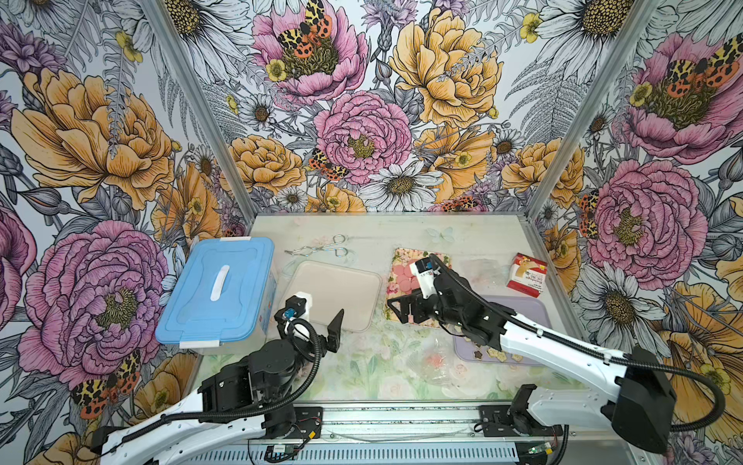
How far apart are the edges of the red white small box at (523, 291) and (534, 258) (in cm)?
13.4
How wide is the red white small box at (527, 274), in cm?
11.7
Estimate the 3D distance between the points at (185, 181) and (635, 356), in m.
1.09
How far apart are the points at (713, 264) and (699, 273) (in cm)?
3.5
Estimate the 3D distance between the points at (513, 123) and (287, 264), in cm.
92.3
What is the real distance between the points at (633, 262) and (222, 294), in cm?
110.5
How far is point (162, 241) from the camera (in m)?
0.77
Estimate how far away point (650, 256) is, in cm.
73.5
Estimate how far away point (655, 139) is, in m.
0.72
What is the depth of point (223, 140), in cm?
100.5
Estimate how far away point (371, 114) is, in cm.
95.7
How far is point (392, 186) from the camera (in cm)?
118.6
